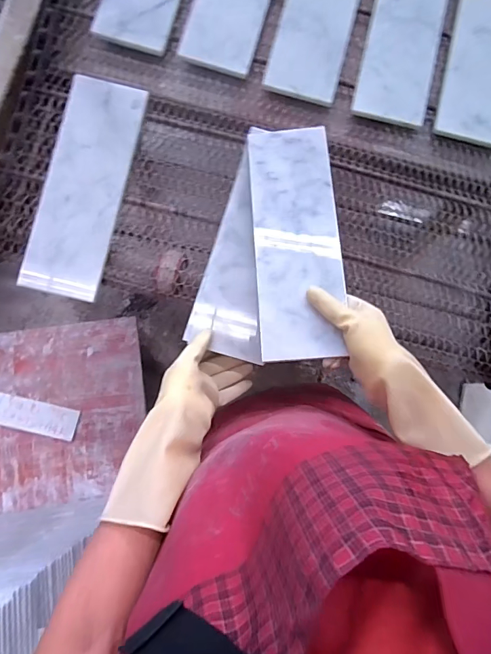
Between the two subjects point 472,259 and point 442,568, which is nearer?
point 442,568

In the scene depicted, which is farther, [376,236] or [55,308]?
[55,308]

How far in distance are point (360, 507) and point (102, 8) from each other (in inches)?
29.11

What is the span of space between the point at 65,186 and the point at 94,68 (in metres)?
0.197

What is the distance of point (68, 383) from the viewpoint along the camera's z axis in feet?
3.693

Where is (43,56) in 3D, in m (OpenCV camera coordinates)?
(-0.299, -0.402, 0.610)

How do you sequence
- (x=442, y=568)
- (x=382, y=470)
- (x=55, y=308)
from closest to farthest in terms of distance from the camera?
(x=442, y=568)
(x=382, y=470)
(x=55, y=308)

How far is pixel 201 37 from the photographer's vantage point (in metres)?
0.597

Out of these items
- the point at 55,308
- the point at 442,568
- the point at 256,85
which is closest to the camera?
the point at 442,568

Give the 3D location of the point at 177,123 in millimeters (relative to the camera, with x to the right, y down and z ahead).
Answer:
(-100, -301, 604)

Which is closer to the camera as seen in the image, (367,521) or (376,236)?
(367,521)

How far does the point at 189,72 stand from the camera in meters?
0.608

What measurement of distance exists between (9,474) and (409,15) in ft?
4.309

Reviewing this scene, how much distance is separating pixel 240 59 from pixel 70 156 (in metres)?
0.286

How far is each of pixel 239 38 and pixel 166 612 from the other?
0.696m

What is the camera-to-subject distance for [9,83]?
0.602m

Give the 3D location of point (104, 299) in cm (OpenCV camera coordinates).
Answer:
(-46.0, -8.9, 135.1)

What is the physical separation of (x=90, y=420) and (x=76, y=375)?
12.9cm

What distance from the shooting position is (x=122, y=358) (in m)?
1.138

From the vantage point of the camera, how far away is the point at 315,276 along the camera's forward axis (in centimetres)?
49.0

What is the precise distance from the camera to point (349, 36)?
2.015ft

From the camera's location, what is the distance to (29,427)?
1.097 m

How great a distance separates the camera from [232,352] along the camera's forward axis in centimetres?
54.2
